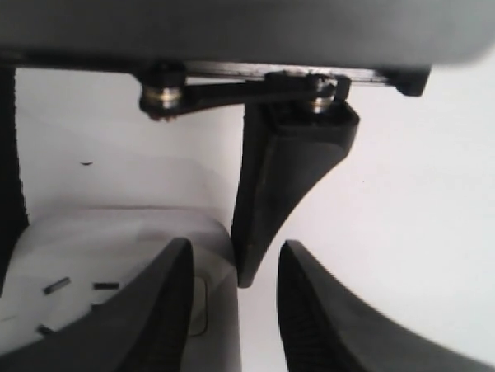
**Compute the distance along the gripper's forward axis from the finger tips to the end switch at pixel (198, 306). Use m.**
0.006 m

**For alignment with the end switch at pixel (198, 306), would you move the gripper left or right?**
Left

